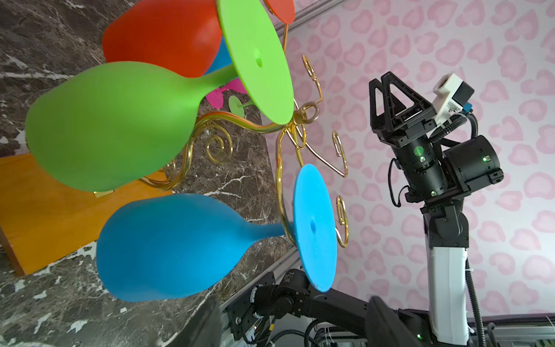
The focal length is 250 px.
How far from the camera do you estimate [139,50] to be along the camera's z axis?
22.9 cm

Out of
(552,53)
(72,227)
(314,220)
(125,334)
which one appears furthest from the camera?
(552,53)

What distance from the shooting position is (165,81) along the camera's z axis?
0.166 m

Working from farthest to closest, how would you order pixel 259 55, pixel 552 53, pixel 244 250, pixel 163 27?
pixel 552 53
pixel 163 27
pixel 244 250
pixel 259 55

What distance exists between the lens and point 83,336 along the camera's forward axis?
33.1 centimetres

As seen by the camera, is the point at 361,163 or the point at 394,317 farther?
the point at 361,163

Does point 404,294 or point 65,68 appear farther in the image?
point 404,294

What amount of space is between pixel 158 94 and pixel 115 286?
0.140 m

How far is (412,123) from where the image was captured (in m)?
0.353

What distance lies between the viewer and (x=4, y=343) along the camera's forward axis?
27.4 centimetres

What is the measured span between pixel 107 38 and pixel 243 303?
52.5cm

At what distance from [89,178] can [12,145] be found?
0.750 ft

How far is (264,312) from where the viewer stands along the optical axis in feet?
1.909

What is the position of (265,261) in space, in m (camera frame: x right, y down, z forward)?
(-0.032, 0.232, 0.710)

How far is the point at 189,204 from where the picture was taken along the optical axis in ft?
0.666

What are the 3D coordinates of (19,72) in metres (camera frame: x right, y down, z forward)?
(-0.325, -0.120, 0.333)

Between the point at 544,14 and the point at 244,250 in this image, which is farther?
the point at 544,14

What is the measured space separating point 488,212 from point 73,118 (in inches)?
35.40

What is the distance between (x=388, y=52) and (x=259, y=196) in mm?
593

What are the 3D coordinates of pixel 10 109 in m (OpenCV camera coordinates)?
(-0.320, -0.072, 0.318)

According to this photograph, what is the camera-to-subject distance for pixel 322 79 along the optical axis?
868 mm

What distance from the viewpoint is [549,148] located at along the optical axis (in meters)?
0.611

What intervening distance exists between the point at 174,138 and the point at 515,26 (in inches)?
36.06
